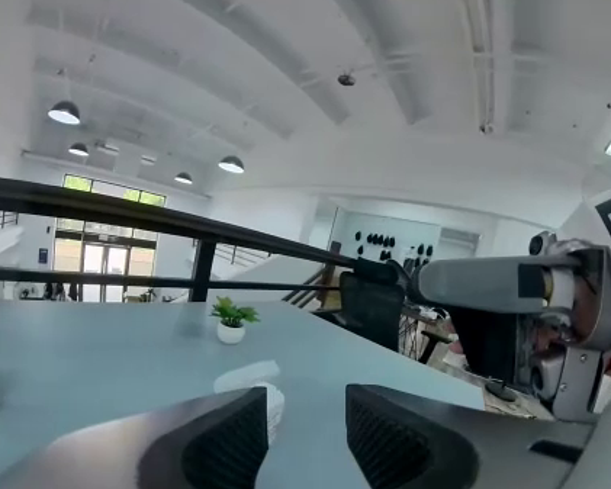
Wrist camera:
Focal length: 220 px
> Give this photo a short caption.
Robot gripper over a tabletop
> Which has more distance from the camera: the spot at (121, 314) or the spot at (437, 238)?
spot at (437, 238)
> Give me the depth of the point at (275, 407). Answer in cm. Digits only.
18.7
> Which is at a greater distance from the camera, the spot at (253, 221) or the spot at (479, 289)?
spot at (253, 221)
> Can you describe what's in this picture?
A gripper's two dark fingers reach over a pale table with a small potted plant and a white object on it, inside a bright, high-ceilinged room with hanging lamps, railings and a glass entrance.
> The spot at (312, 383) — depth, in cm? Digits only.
35.5
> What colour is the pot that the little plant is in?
White
